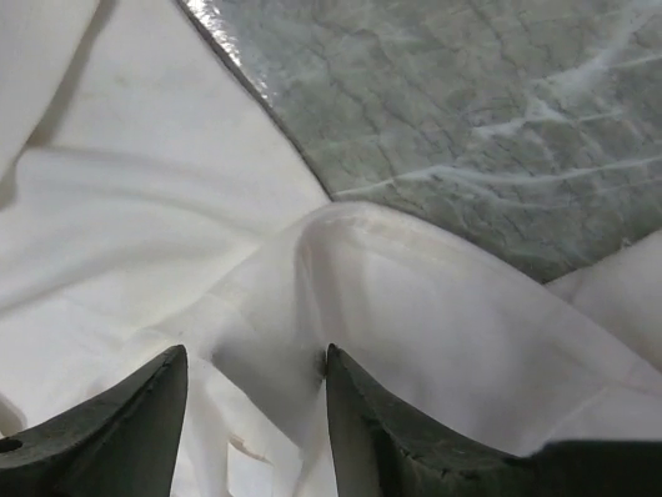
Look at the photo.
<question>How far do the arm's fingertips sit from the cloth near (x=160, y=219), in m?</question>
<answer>0.066 metres</answer>
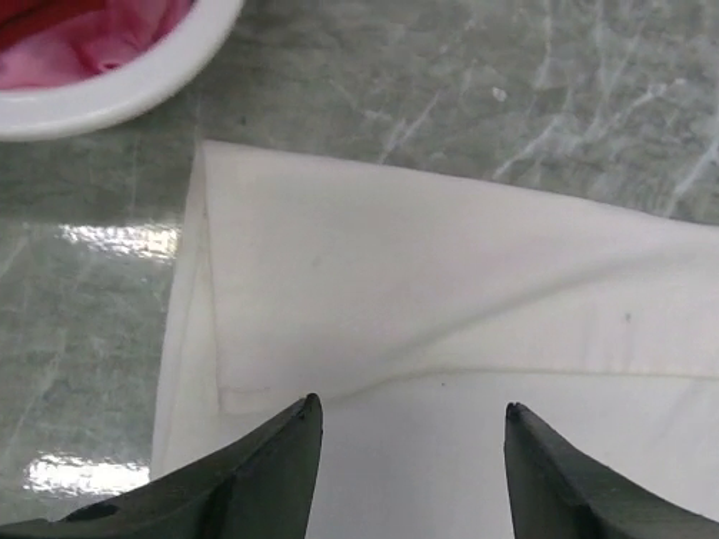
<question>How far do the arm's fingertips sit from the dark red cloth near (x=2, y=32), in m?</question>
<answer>0.149 metres</answer>
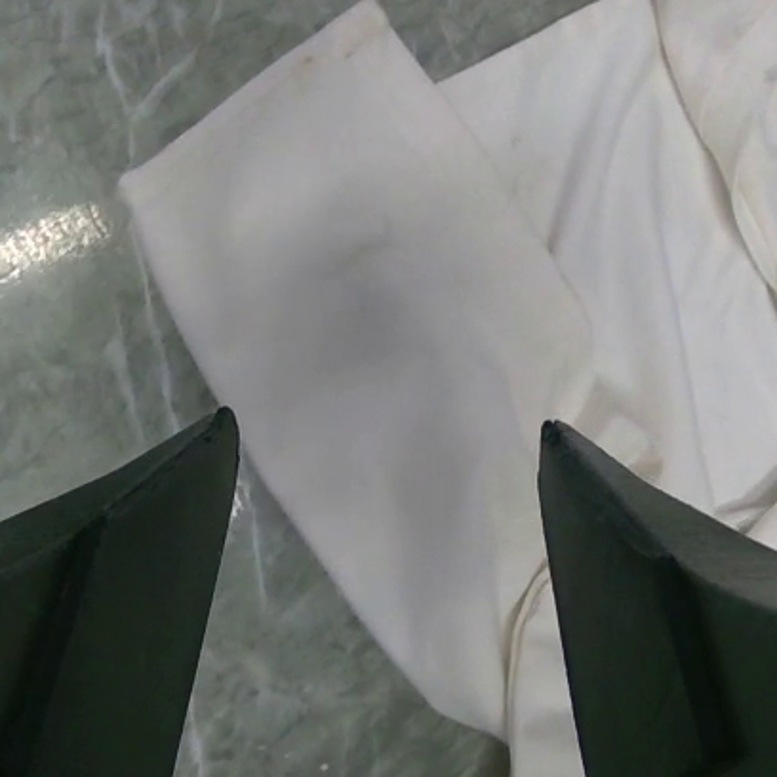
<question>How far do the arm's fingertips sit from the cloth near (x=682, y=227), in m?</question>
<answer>0.203 metres</answer>
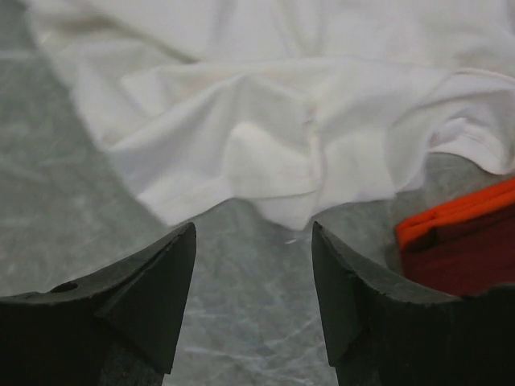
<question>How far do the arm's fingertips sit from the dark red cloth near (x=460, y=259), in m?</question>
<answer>0.215 metres</answer>
